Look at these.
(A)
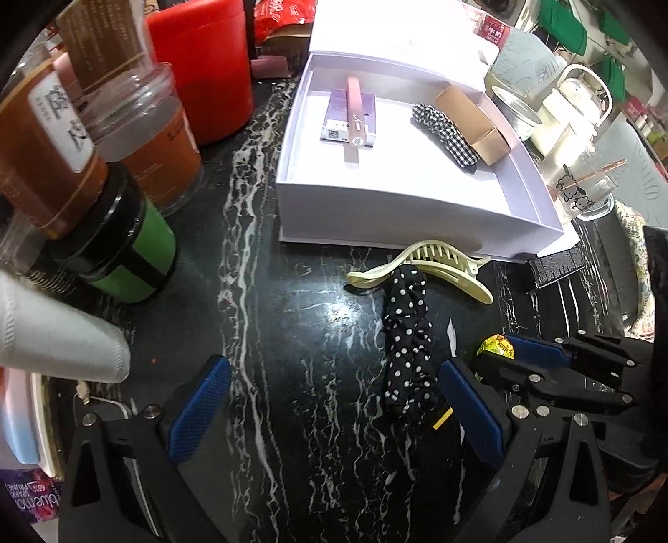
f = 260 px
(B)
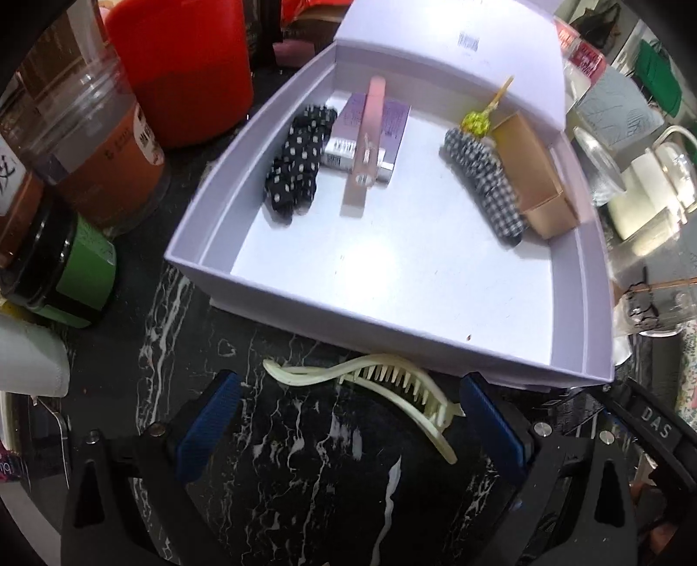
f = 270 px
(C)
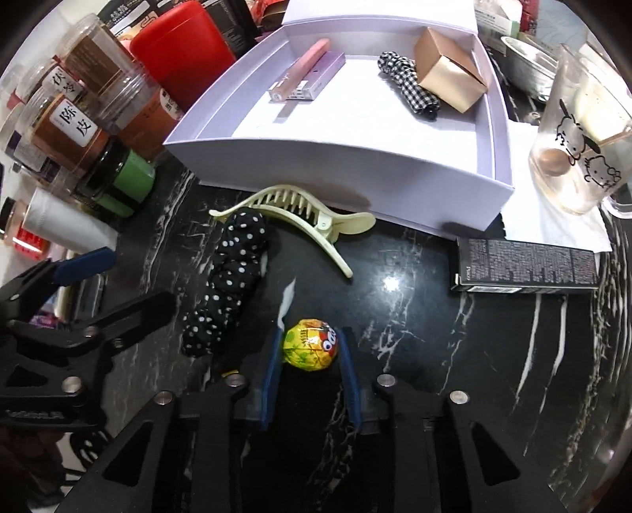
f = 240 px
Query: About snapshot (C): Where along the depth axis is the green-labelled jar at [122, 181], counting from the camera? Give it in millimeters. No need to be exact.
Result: It's about 179 millimeters away.
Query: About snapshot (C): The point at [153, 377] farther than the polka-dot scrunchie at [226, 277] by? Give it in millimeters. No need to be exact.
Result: Approximately 22 millimeters.
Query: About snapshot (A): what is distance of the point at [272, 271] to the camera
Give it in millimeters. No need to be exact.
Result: It's about 167 millimeters away.
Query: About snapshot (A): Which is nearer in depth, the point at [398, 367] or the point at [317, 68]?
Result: It's the point at [398, 367].
